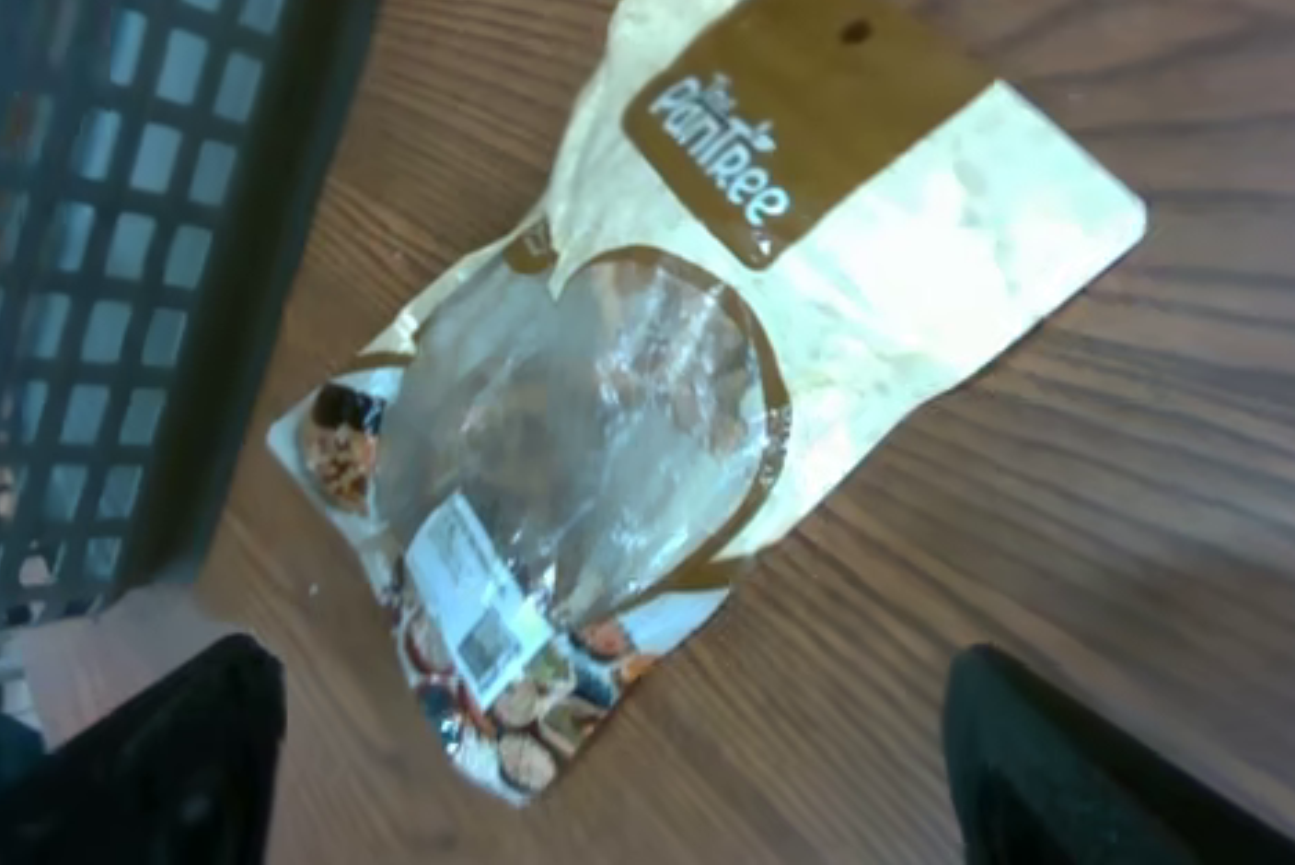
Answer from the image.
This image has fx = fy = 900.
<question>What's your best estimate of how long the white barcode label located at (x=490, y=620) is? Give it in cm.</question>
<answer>about 4.9cm</answer>
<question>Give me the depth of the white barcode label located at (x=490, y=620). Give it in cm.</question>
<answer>about 23.9cm</answer>
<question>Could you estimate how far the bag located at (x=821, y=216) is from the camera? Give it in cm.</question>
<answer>about 19.3cm</answer>
